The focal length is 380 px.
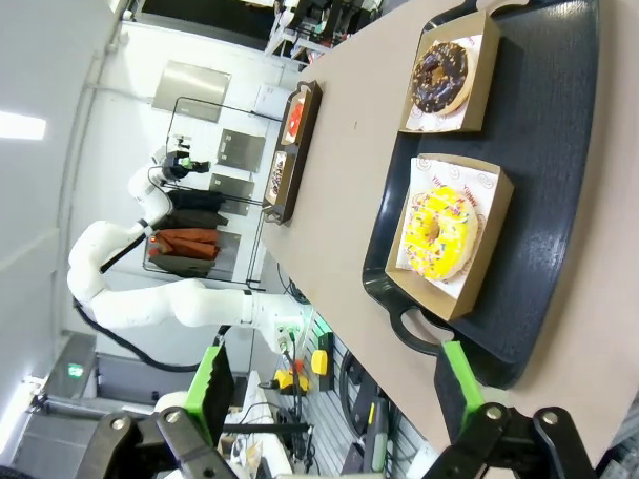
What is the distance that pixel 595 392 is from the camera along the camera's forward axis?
207 mm

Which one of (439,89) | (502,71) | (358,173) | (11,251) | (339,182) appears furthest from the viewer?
(11,251)

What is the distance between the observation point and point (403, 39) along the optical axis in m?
0.571

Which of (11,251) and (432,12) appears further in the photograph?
(11,251)

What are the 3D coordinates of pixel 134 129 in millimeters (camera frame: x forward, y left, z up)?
(3893, 2124, 1262)

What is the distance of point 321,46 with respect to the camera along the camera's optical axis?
9.933 feet

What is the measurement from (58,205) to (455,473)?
14.135 ft

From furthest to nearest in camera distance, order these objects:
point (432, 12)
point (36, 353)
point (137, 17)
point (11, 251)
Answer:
point (137, 17)
point (36, 353)
point (11, 251)
point (432, 12)

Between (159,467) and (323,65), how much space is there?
1.020m

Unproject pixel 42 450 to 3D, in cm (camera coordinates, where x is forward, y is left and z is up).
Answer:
(237.0, 248.7, -186.5)

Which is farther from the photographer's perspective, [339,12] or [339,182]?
[339,12]

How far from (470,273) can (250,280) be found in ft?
14.643

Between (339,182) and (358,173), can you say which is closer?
(358,173)

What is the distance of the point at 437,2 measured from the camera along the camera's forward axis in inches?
19.05

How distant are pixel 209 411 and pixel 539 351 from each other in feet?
0.871

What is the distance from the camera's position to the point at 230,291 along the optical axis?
110.4 cm

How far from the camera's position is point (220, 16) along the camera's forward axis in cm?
401.0

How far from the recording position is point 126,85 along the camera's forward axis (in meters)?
3.774

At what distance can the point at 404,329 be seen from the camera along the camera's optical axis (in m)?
0.390

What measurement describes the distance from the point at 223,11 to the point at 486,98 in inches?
185.92

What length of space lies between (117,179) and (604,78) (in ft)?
14.817

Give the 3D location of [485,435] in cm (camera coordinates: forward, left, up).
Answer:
(8.6, -4.4, -5.2)

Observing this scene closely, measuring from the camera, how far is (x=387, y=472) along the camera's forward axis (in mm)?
610
